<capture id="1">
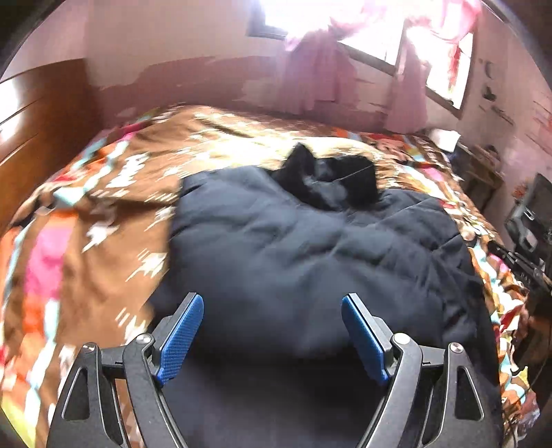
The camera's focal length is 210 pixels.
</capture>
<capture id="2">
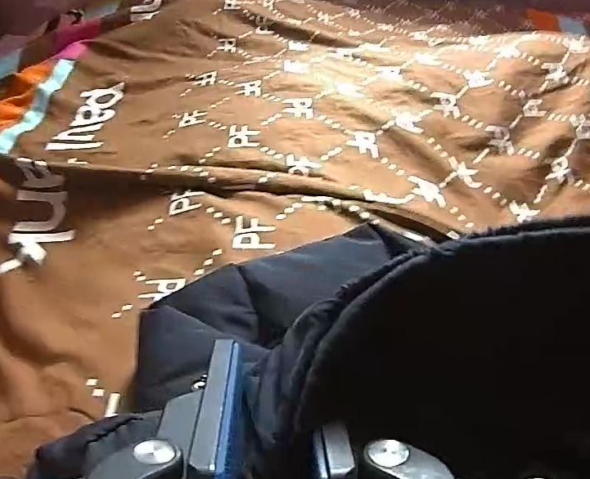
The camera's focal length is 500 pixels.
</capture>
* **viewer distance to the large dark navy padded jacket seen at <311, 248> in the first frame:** 210 mm
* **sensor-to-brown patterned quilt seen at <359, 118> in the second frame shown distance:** 456 mm
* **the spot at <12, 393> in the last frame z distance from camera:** 295 mm
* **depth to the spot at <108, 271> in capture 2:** 332 mm
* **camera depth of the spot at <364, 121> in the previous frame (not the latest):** 1052 mm
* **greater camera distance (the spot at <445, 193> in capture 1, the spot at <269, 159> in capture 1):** the spot at <445, 193> in capture 1
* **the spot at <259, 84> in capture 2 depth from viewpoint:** 517 mm
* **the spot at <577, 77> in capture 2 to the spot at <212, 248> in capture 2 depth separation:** 182 mm
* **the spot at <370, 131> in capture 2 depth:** 446 mm
